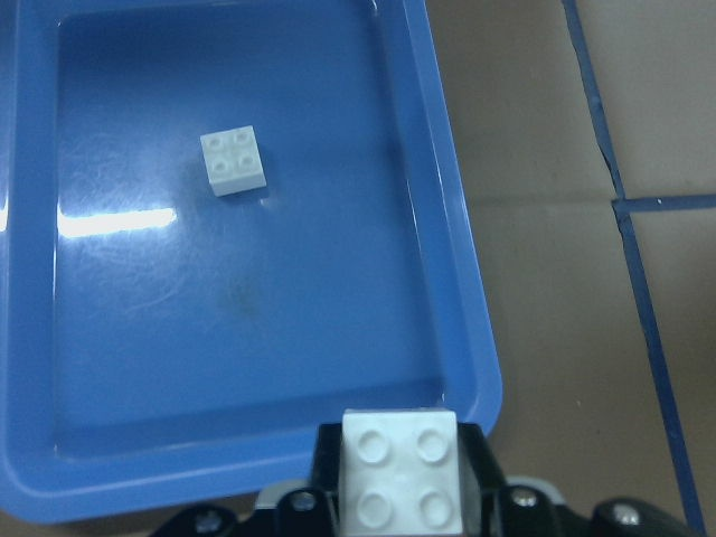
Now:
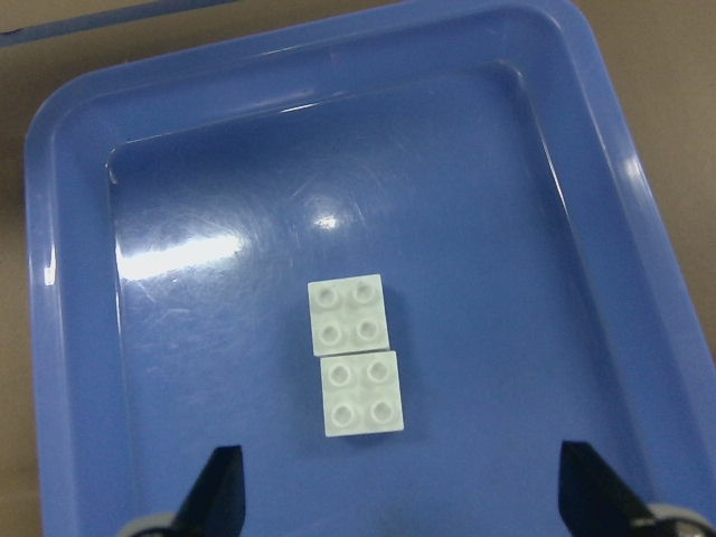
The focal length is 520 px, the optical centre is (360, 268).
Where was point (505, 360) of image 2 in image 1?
[342, 197]
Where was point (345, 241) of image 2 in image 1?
[234, 111]
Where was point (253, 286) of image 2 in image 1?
[161, 138]
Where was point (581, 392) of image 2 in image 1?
[392, 219]
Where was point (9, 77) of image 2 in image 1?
out of view
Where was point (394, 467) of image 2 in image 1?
[256, 263]
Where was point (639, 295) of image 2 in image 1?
[428, 147]
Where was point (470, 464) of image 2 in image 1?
[310, 263]
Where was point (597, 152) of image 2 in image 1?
[410, 52]
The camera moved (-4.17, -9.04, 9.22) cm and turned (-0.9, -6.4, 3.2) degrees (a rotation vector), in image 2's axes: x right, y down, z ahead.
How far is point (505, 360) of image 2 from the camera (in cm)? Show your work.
In image 1: (342, 197)
Lens distortion: small
Without the rotation = (342, 197) rotated by (0.9, 6.4, -3.2) degrees = (396, 188)
Disparity in y = 188 - 360 = -172 px
Pixels from centre = 188 - 268 = -80 px
Depth = (focal length × move down - pixels from centre × move ahead) / disparity = (520 × (-9.04) - (-80) × 9.22) / (-172) = (-4700.8 - (-737.6)) / (-172) = -3963.2 / (-172) = 23.0 cm
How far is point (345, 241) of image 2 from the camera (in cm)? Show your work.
In image 1: (234, 111)
Lens distortion: small
Without the rotation = (234, 111) rotated by (0.9, 6.4, -3.2) degrees = (285, 111)
Disparity in y = 111 - 241 = -130 px
Pixels from centre = 111 - 268 = -157 px
Depth = (focal length × move down - pixels from centre × move ahead) / disparity = (520 × (-9.04) - (-157) × 9.22) / (-130) = (-4700.8 - (-1447.54)) / (-130) = -3253.26 / (-130) = 25.0 cm
